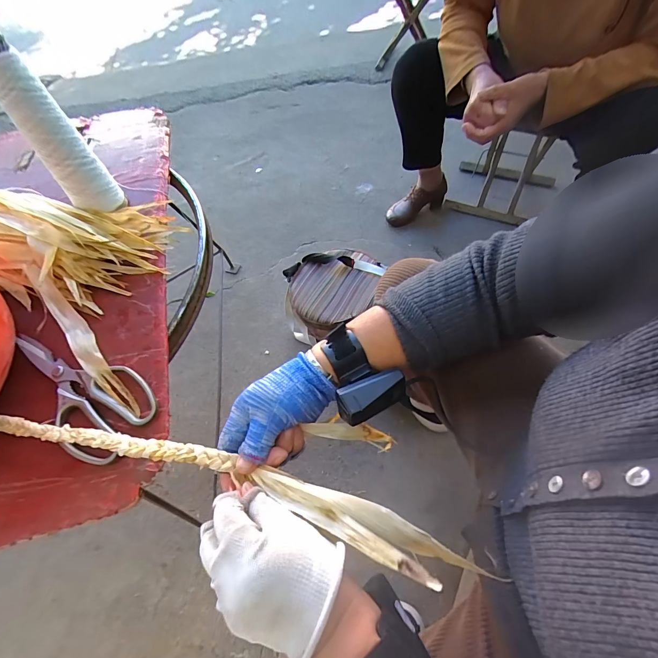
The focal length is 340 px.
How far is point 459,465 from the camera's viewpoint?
0.74m

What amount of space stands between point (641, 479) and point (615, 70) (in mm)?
700

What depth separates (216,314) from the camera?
101.5cm

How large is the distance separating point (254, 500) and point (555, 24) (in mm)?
874

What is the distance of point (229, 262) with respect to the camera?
110.1cm

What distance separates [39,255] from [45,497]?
0.977 ft

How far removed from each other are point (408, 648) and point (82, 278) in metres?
0.52

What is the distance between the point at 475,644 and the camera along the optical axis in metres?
0.33

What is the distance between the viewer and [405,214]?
3.683 feet

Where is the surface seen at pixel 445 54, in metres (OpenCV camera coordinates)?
(0.228, -0.539, 0.669)

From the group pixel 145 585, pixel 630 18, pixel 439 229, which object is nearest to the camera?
pixel 630 18

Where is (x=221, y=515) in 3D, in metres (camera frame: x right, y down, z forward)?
(-0.081, 0.139, 0.257)

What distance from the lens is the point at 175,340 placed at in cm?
47.5

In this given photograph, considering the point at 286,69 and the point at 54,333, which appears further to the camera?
the point at 286,69

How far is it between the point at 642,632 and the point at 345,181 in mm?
1340

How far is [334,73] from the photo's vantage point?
5.327ft

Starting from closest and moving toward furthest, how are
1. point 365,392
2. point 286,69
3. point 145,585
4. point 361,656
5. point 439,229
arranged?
point 361,656
point 365,392
point 145,585
point 439,229
point 286,69

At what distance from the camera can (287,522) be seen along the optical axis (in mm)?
272

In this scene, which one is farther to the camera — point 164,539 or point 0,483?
point 164,539

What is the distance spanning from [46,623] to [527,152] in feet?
5.47

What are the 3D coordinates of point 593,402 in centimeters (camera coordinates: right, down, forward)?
(17.0, 4.7, 22.1)

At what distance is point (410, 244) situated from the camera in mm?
1090

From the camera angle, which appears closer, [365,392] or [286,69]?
[365,392]
